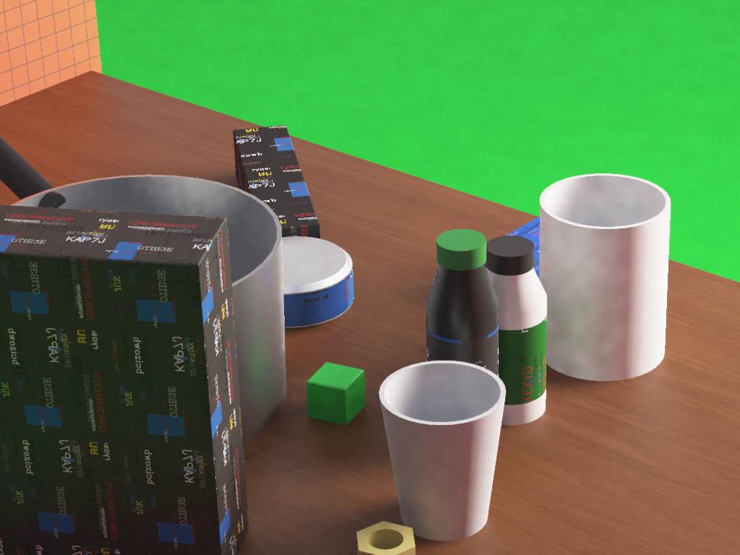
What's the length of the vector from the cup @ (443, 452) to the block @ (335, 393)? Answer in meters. 0.16 m or so.
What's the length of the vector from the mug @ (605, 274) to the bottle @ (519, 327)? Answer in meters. 0.08 m or so.
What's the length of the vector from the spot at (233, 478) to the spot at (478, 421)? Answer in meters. 0.14 m or so.
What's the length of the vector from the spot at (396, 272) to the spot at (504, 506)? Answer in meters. 0.32 m or so.
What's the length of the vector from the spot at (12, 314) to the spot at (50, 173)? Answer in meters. 0.59 m or so.
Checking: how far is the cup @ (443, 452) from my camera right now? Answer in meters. Roughly 1.14 m.
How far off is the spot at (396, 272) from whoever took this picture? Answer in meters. Somewhere near 1.49 m.
